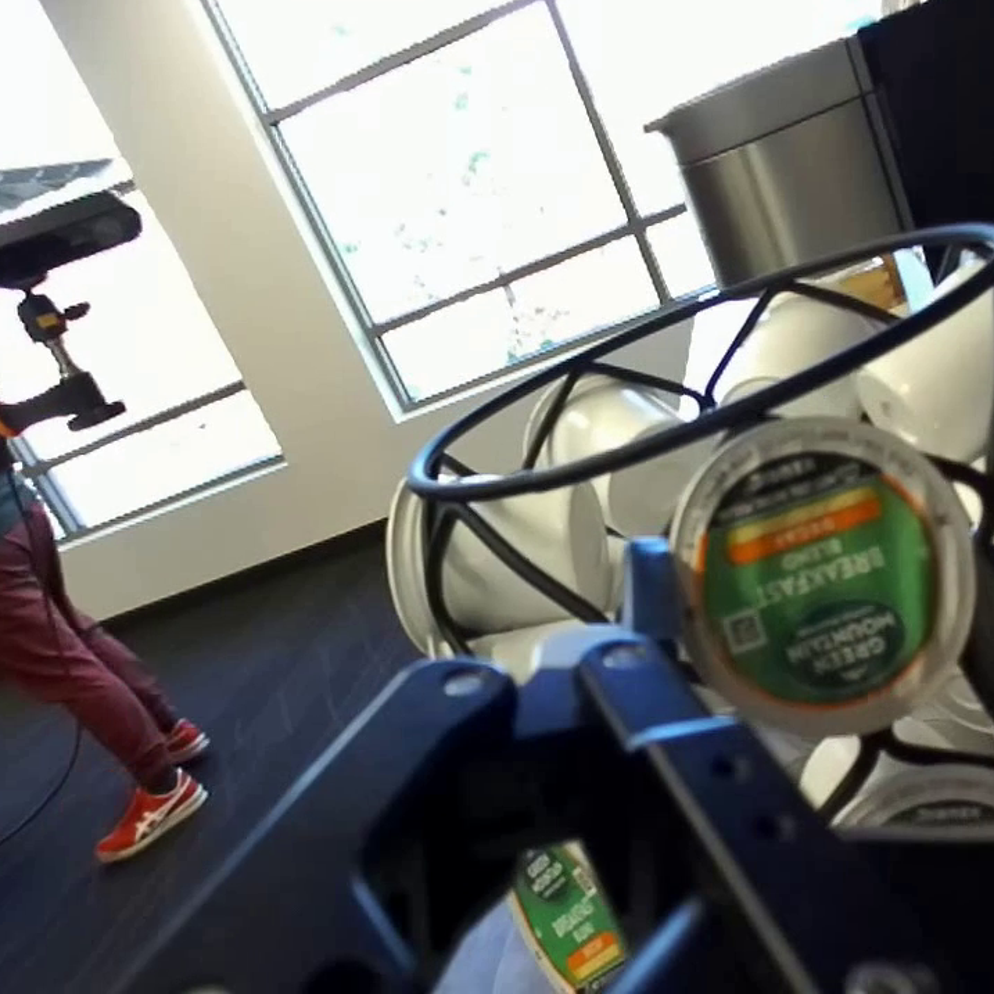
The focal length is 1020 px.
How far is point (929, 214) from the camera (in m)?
0.512
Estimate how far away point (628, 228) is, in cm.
396.3
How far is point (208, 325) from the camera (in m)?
4.277
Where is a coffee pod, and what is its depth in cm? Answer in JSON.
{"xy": [824, 555], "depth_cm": 15.9}
